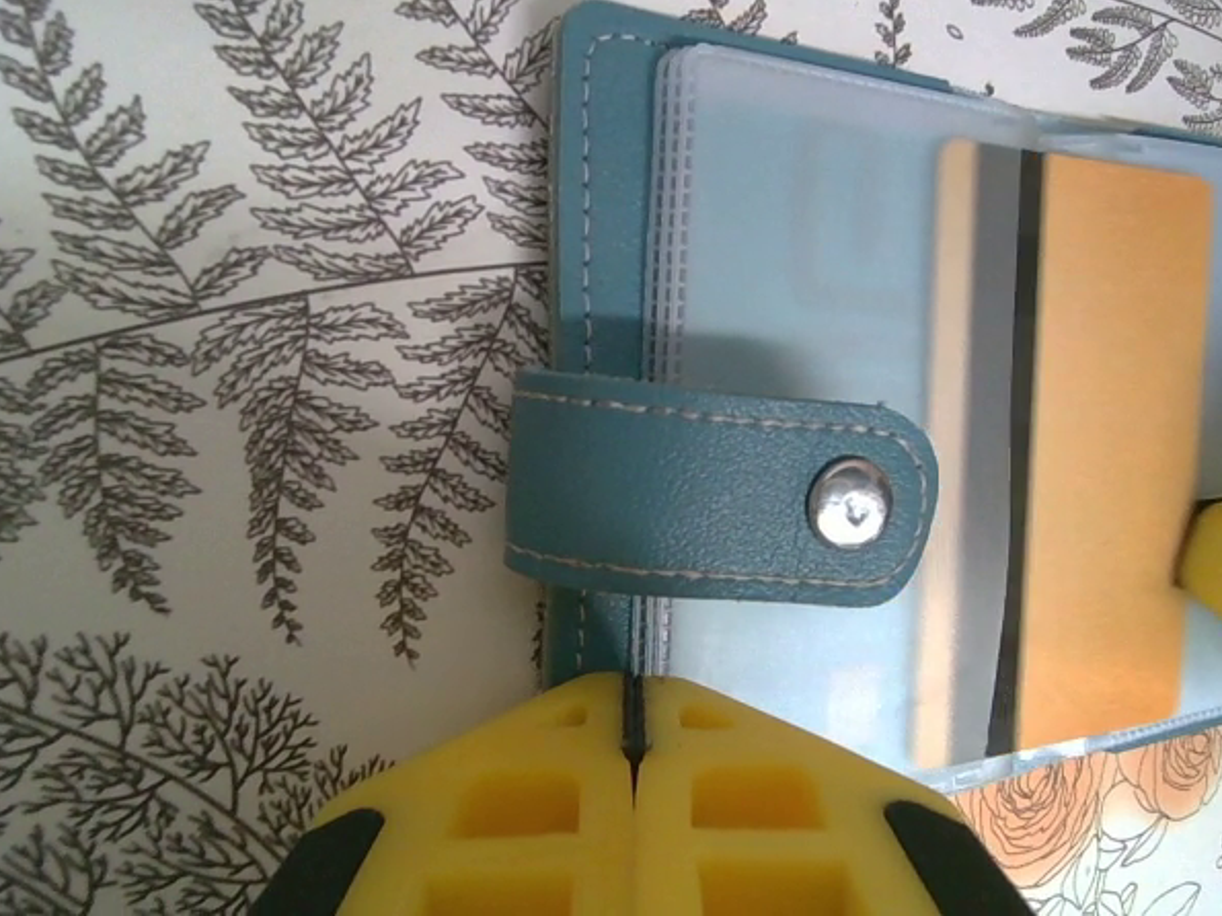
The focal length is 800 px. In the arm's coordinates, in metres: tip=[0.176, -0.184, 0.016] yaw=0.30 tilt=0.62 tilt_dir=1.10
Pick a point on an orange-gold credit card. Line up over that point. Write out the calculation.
Orange-gold credit card: at (1073, 259)
Where the gripper would land: (611, 701)
Gap right in the picture ~ 0.068 m
Gap up in the picture ~ 0.057 m
Picture right, in the arm's axes = (cos(yaw), sin(yaw)) = (cos(0.30), sin(0.30)) = (0.955, 0.296)
Picture up, in the arm's axes = (-sin(yaw), cos(yaw)) = (-0.296, 0.955)
Move = gap right * picture right + gap up * picture up = 0.068 * (0.955, 0.296) + 0.057 * (-0.296, 0.955) = (0.048, 0.075) m
New position = tip + move = (0.176, -0.184) + (0.048, 0.075) = (0.224, -0.109) m
Length of the move = sqrt(0.048**2 + 0.075**2) = 0.089 m
Lined up before moving (within 0.02 m)? 0.089 >= 0.02, so no
